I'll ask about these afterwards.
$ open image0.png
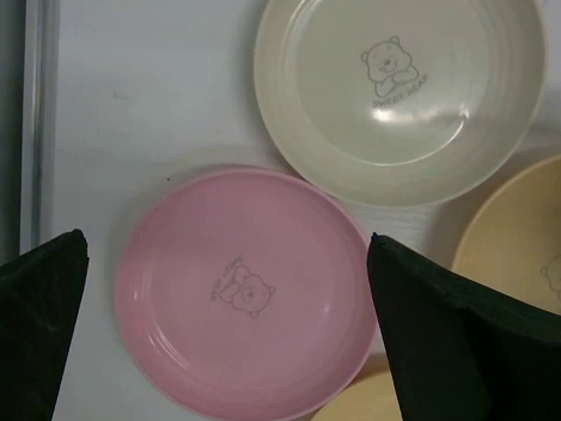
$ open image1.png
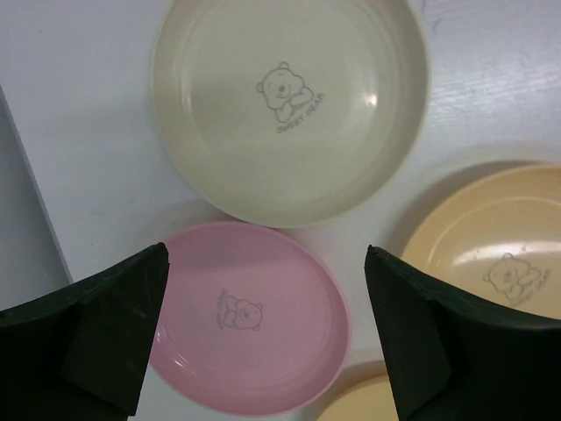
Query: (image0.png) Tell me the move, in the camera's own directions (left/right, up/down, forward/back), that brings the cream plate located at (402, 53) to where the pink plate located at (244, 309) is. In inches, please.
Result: left 4.5 inches, down 7.6 inches and forward 1.2 inches
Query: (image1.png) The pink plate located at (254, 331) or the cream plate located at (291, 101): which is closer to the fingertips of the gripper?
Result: the cream plate
